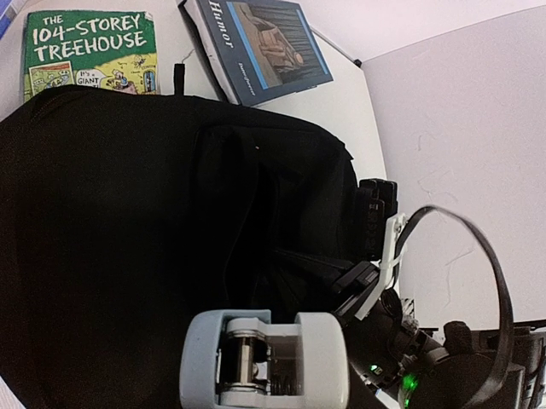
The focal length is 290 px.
the spot at pixel column 425, row 321 depth beyond the spot at pixel column 151, row 76 - 18.4 inches
the spot at pixel column 115, row 204 distance from lens - 7.1 inches
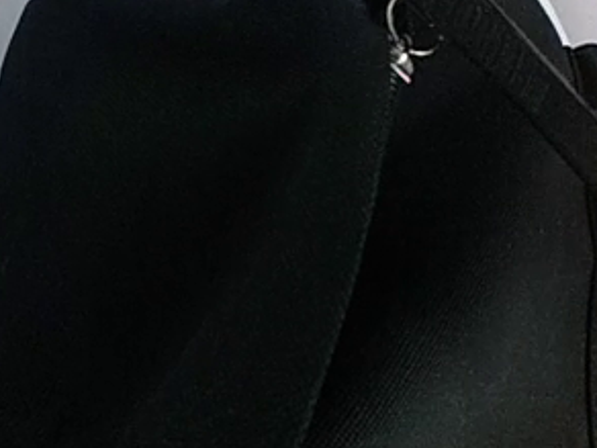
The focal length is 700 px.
the spot at pixel column 138, row 152 depth beyond the spot at pixel column 309, row 365 - 1.8 inches
the spot at pixel column 90, row 113 distance from lens - 5.9 inches
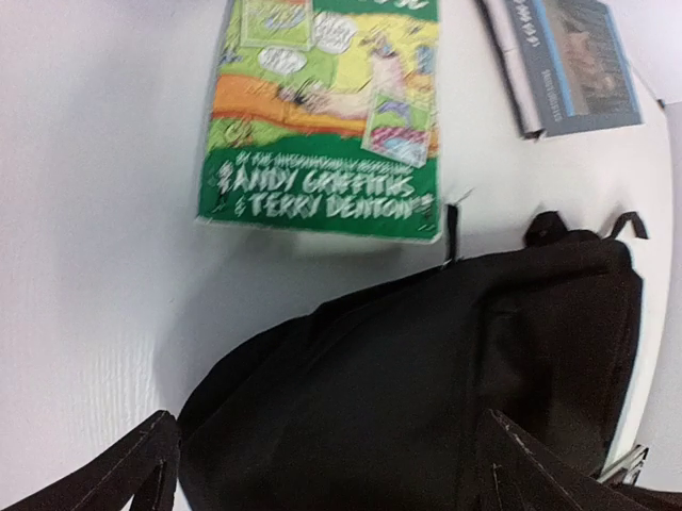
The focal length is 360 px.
the spot at pixel column 279, row 391 depth beyond the spot at pixel column 509, row 471 - 3.8 inches
the spot at pixel column 57, row 326 distance from lens - 6.0 inches
